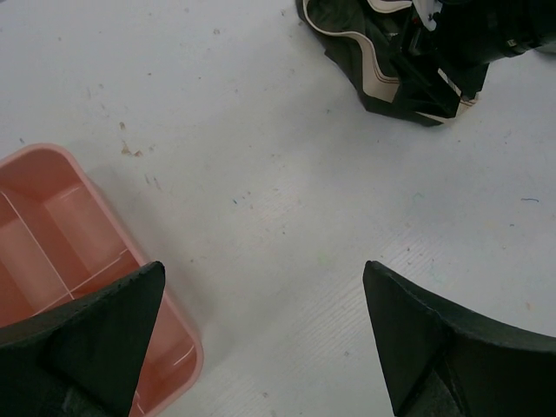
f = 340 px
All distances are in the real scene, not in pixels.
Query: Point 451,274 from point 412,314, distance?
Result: 33.6 cm
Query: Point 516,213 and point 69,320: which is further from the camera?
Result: point 516,213
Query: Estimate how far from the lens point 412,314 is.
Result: 9.6 cm
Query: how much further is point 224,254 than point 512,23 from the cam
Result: 12.1 cm
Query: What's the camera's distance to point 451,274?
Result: 39.0 cm
